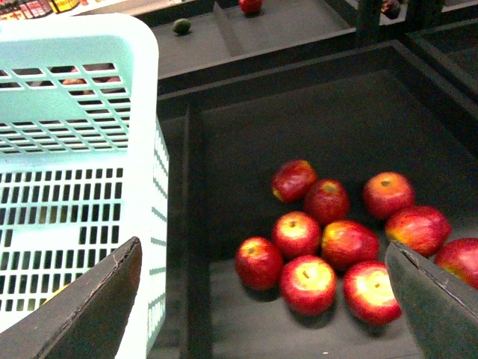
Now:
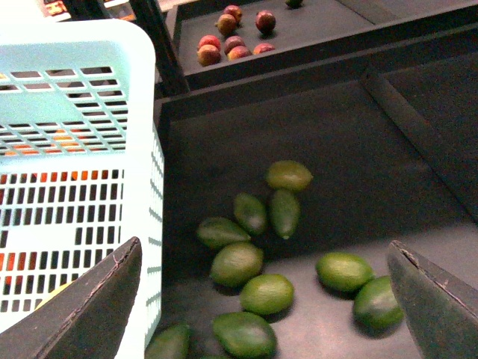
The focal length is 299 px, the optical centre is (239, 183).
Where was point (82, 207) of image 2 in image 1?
[86, 206]
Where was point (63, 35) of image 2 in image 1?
[65, 30]
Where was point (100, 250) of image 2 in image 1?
[103, 250]
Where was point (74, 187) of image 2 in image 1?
[78, 185]
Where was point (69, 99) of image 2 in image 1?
[72, 97]
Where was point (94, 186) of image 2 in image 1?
[98, 185]
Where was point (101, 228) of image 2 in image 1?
[105, 227]
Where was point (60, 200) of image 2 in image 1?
[63, 198]
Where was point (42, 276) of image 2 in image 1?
[47, 275]
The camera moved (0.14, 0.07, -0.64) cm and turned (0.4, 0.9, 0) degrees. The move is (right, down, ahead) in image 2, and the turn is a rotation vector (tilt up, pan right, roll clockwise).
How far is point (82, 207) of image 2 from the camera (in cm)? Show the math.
Same point in image 1: (86, 206)
Lens distortion: small
Without the rotation = (86, 206) rotated by (-0.4, -0.9, 0) degrees = (80, 208)
Disparity in x = 80 - 82 = -2 px, too small to triangulate
Depth ~ 39.7 cm
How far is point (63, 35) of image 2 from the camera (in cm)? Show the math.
Same point in image 1: (65, 30)
Lens distortion: small
Without the rotation = (65, 30) rotated by (-0.4, -0.9, 0) degrees = (59, 31)
Disparity in x = 59 - 63 = -4 px, too small to triangulate
Depth ~ 22.2 cm
